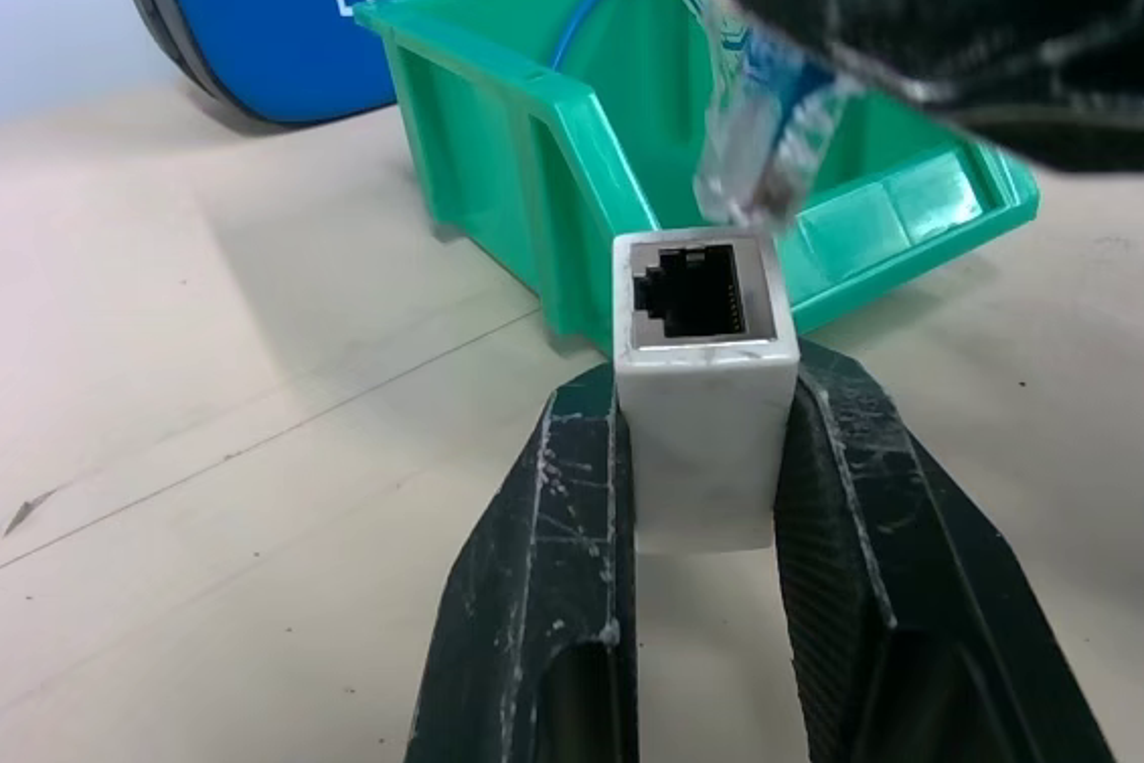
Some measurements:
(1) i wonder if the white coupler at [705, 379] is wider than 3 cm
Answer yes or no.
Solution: No.
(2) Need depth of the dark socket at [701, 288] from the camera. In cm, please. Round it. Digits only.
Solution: 9
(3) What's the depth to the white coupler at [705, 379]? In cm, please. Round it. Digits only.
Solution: 8
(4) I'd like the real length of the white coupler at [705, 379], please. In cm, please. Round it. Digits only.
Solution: 4
